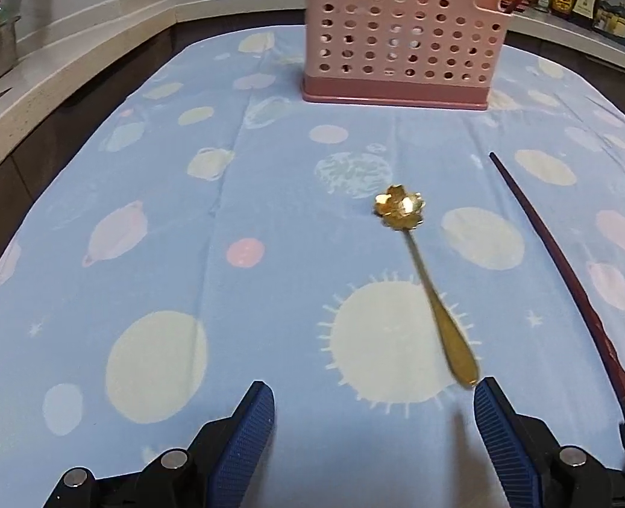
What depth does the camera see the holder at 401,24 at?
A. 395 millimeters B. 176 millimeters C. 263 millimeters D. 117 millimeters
C

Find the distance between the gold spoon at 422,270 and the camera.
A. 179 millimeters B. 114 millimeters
A

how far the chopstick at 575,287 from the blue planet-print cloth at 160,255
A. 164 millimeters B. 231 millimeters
B

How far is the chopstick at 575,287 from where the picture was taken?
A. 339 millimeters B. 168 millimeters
B

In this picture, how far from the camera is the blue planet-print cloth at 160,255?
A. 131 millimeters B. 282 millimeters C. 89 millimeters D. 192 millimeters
D

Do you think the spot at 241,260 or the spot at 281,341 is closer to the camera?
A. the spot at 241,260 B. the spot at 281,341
B

